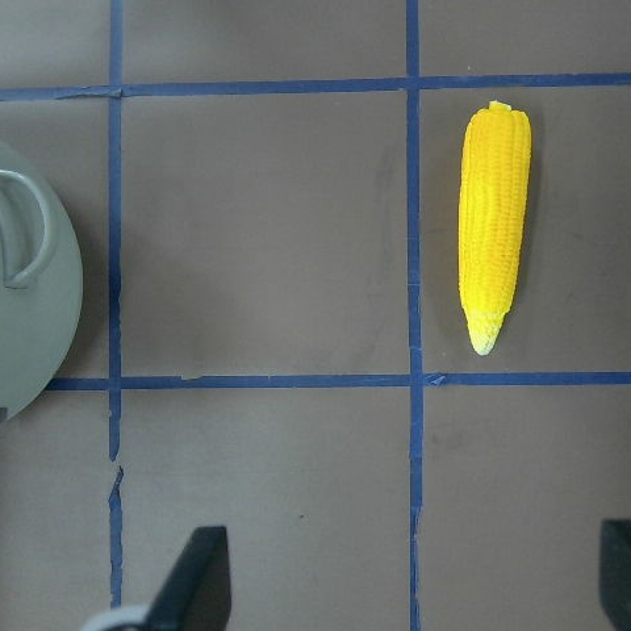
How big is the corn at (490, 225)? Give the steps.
True size ≈ 18.6 cm
Edge pixels: (481, 354), (500, 102)
Size in the image = √((500 − 481)² + (354 − 102)²) = 253 px
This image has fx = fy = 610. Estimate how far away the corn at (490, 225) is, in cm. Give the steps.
Depth = focal length × true size / size in the image = 610 × 18.6 / 253 = 44.8 cm
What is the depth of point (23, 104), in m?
0.494
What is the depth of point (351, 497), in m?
0.487
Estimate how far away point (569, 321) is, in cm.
48.1
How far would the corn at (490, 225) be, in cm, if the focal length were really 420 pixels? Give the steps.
Depth = focal length × true size / size in the image = 420 × 18.6 / 253 = 30.9 cm
